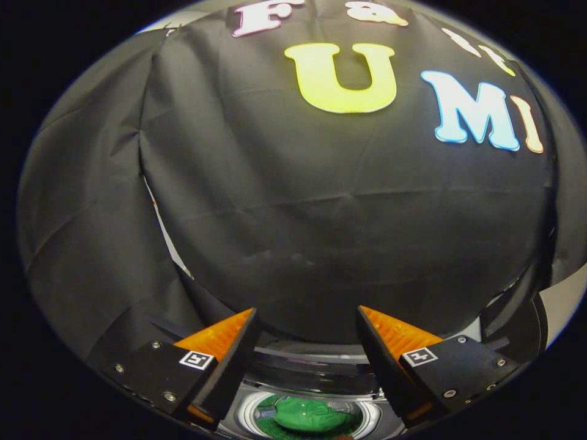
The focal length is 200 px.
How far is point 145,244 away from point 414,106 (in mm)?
930

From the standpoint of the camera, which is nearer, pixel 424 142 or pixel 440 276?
pixel 424 142

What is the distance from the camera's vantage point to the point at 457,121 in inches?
15.56

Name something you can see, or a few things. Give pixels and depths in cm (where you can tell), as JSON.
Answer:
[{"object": "black cloth wall", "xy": [342, 214], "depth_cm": 59.0}, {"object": "pale panel", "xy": [565, 296]}]

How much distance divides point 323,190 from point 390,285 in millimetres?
447

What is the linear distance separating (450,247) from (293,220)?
0.568m

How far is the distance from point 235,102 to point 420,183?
61.1 cm

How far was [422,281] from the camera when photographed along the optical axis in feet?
1.925

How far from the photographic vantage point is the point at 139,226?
18.30 inches

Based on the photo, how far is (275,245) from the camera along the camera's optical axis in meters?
0.629

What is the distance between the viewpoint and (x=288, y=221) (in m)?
0.609

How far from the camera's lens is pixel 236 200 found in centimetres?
57.2

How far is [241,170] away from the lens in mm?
542

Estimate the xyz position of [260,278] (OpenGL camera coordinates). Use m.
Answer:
(-0.114, -0.225, -0.646)

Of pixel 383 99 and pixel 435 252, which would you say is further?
pixel 435 252

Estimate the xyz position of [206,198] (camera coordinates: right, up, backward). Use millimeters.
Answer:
(-259, 73, -557)

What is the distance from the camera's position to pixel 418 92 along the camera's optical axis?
1.294 ft
